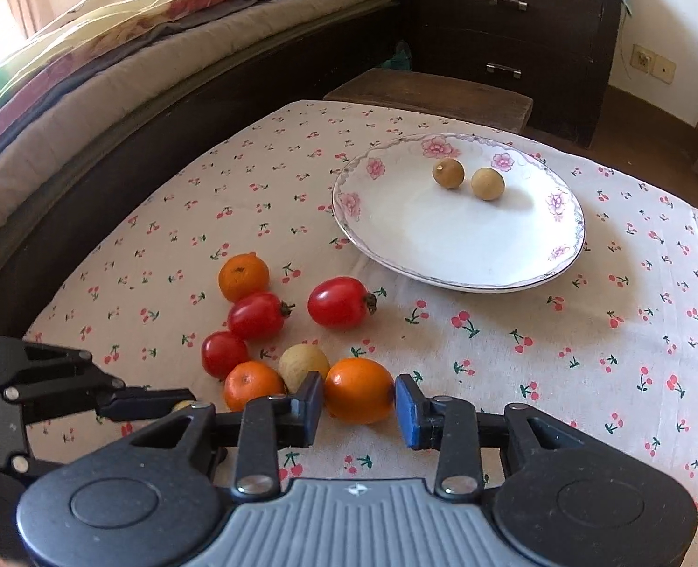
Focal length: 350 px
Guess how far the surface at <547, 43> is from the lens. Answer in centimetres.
59.3
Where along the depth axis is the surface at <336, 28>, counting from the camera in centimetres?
54.7
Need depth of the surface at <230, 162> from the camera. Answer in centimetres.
35.1
